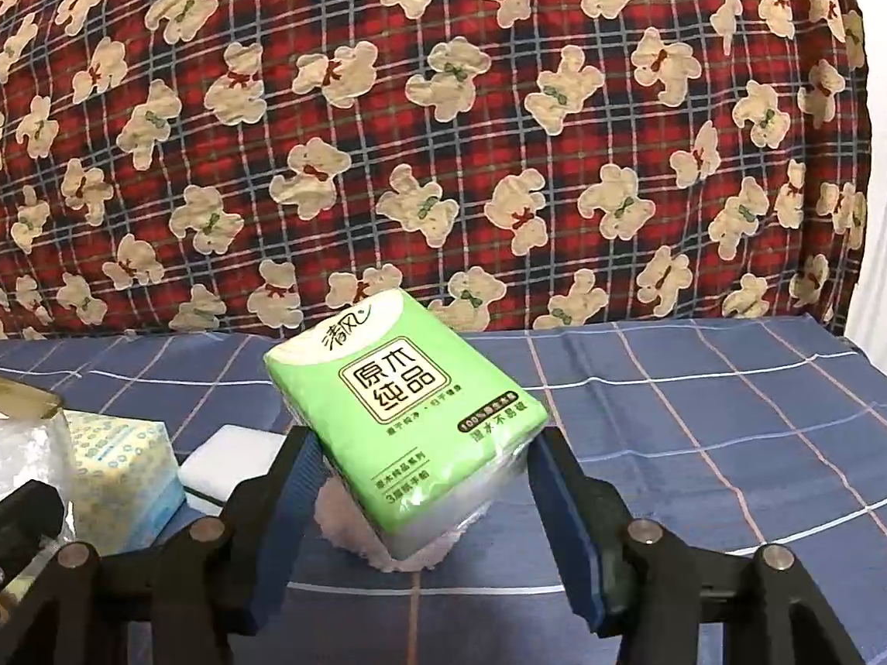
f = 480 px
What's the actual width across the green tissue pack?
The real width of the green tissue pack is roughly 4.8 cm.
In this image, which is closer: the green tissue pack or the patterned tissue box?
Comparing how far the green tissue pack and the patterned tissue box are from the camera, the nearer is the green tissue pack.
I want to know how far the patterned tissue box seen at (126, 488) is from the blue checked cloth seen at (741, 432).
The patterned tissue box seen at (126, 488) and the blue checked cloth seen at (741, 432) are 36.9 cm apart.
